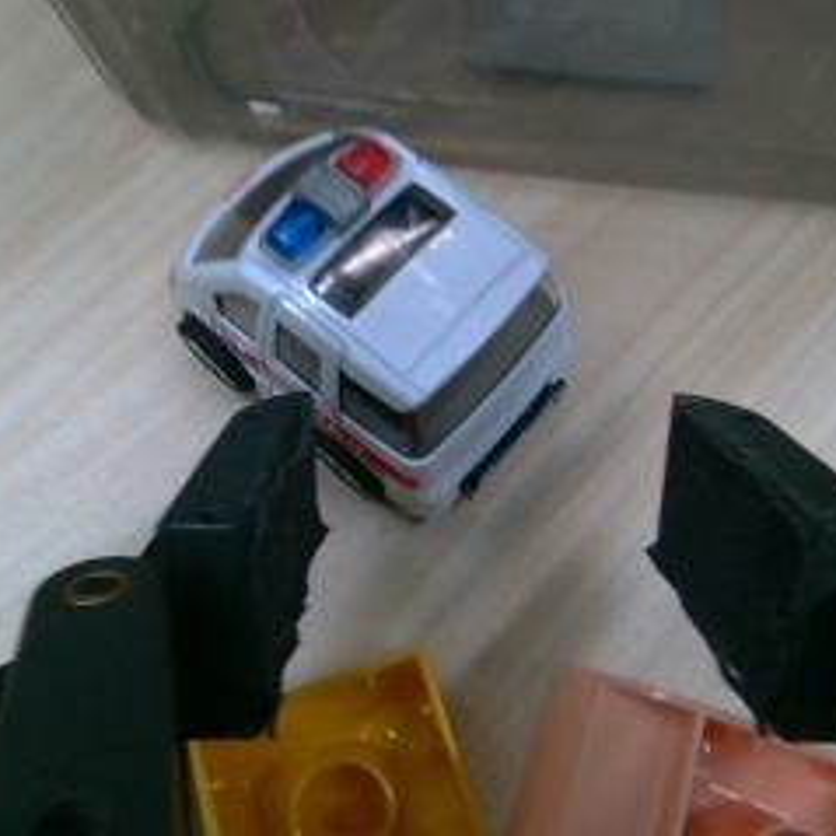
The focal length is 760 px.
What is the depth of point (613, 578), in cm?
12.2
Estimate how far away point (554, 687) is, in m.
0.11
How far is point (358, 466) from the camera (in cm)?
10.1
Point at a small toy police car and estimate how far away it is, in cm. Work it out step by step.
Pixel: (369, 295)
Edges: (312, 394), (471, 198)
Size in the image = √((471 − 312)² + (394 − 198)²) = 252 px
Actual size ≈ 3.5 cm
Distance = focal length × actual size ÷ size in the image = 760 × 3.5 ÷ 252 = 10.6 cm
